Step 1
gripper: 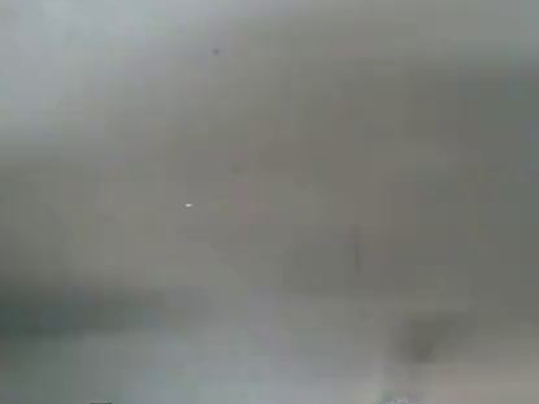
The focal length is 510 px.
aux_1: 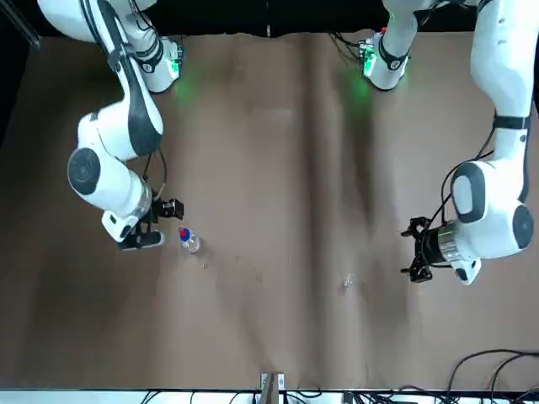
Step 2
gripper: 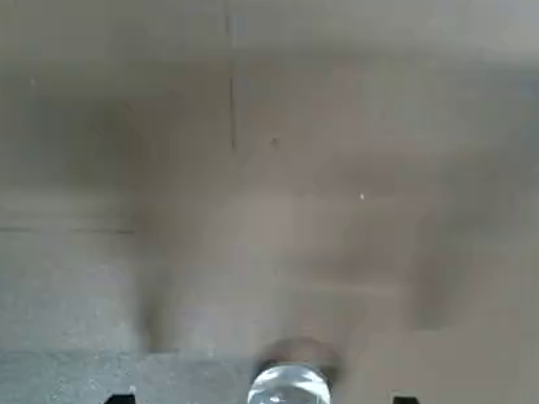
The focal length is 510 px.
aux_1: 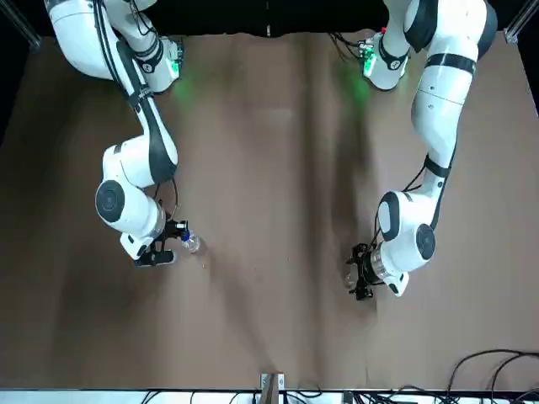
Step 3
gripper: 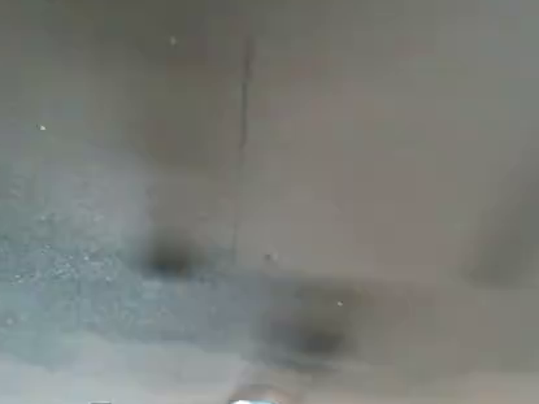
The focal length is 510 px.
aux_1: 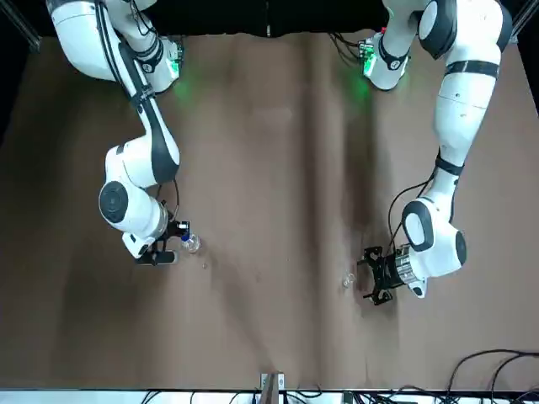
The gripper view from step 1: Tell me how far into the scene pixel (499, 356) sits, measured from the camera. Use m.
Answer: Looks like 0.308 metres.
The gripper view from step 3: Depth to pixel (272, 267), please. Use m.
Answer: 0.146 metres.
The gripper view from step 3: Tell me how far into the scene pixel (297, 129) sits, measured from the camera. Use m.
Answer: 0.119 metres.
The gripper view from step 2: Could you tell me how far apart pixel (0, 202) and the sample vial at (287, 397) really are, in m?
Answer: 0.104 metres or so.
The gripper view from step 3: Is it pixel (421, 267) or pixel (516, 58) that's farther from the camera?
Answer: Farther: pixel (421, 267)
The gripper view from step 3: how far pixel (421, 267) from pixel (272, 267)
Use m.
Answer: Close to 0.043 metres.
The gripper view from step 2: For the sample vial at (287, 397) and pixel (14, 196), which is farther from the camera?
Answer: It's the sample vial at (287, 397).
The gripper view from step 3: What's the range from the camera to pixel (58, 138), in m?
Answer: About 0.124 metres.
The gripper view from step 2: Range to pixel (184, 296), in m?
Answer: 0.148 metres or so.
